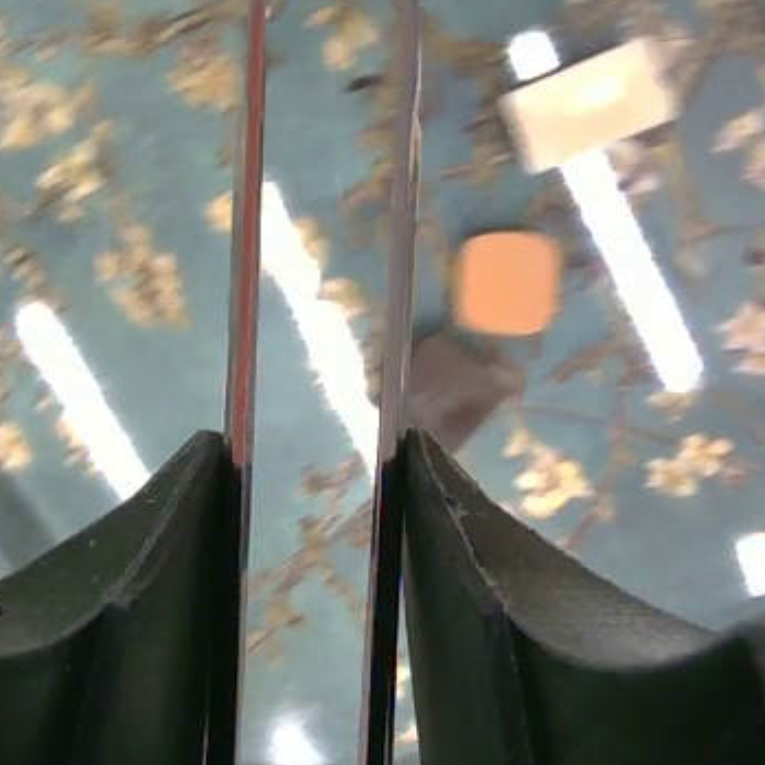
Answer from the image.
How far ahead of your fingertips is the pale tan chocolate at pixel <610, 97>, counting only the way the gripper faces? 3.7 inches
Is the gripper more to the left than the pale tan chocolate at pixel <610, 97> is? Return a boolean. true
